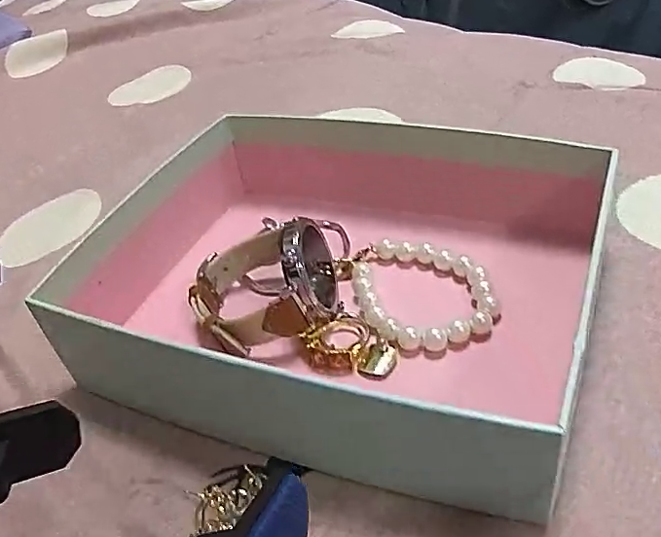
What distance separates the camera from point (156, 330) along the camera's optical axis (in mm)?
256

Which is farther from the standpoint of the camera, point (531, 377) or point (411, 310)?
point (411, 310)

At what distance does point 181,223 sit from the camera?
0.949 ft

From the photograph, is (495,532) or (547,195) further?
(547,195)

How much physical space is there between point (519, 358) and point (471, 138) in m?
0.100

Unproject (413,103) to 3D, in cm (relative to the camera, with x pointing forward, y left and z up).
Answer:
(38.0, -5.1, 10.8)

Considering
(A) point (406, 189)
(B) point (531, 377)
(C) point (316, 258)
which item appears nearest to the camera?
(B) point (531, 377)

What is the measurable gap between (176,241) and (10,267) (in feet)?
0.339

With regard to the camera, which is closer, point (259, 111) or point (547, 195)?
point (547, 195)

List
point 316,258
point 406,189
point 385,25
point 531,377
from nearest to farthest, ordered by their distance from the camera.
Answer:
point 531,377, point 316,258, point 406,189, point 385,25

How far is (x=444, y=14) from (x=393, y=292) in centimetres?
87.9

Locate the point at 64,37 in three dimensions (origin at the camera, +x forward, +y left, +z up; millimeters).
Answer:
(546, 289, 235)

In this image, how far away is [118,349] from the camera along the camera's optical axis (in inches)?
7.63

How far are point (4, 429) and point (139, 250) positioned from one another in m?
0.154

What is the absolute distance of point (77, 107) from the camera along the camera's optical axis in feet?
1.479

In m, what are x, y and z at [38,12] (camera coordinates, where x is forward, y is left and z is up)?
(0.746, 0.452, 0.369)

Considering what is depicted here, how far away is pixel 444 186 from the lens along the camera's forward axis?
272 mm

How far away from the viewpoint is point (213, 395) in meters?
0.182

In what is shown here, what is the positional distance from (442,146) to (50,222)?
0.739 feet

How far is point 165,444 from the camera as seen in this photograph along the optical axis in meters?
0.206

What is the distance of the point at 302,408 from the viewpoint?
0.163m

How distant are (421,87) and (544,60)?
10.8 centimetres

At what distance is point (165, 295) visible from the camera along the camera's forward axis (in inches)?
10.79
